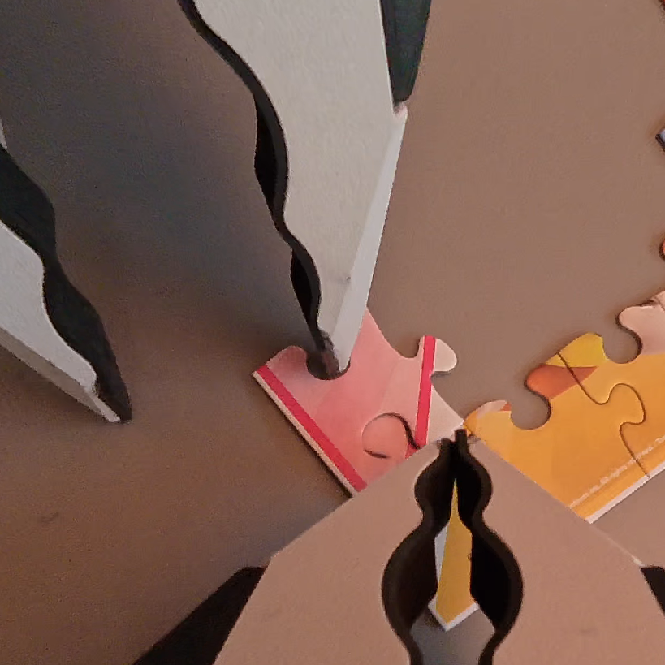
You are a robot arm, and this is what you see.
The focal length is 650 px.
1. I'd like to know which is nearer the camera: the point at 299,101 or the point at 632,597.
The point at 632,597.
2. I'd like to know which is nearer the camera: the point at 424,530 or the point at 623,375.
The point at 424,530.
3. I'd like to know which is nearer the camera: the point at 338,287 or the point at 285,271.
The point at 338,287.
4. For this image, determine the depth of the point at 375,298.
17.4 centimeters.
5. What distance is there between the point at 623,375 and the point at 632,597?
9.7 centimeters.
